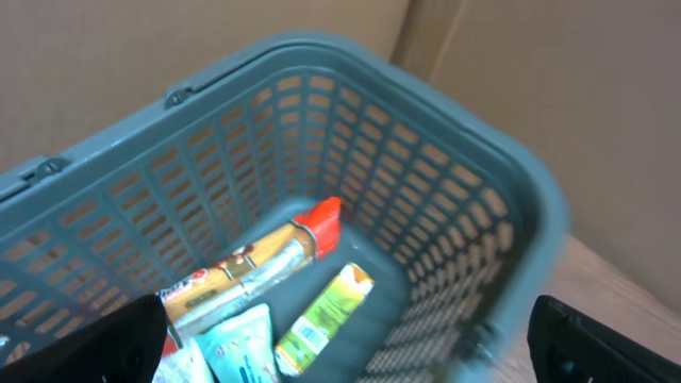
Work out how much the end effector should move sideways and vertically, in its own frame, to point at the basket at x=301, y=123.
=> It's 4.7 centimetres to the left and 3.3 centimetres down.
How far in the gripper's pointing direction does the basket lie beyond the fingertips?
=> About 32.5 centimetres, forward only.
